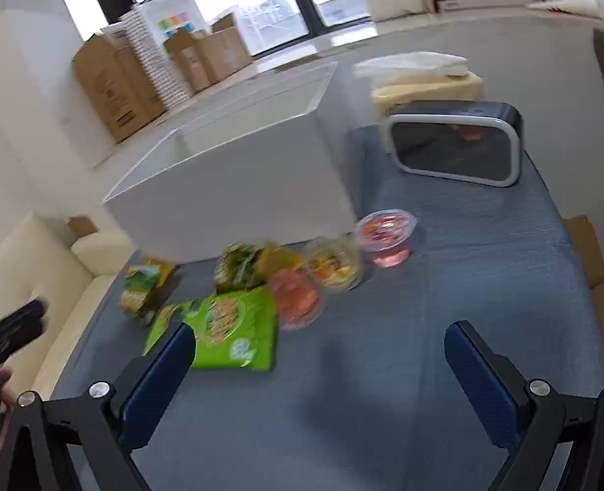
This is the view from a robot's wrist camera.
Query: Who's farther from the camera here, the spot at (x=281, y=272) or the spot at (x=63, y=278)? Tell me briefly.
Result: The spot at (x=63, y=278) is farther.
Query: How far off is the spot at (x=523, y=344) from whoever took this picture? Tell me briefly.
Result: I'd say 5.4 in.
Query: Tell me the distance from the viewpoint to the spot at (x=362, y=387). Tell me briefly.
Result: 6.6 in from the camera.
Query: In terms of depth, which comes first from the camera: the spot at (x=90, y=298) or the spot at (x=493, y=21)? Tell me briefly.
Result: It's the spot at (x=493, y=21).
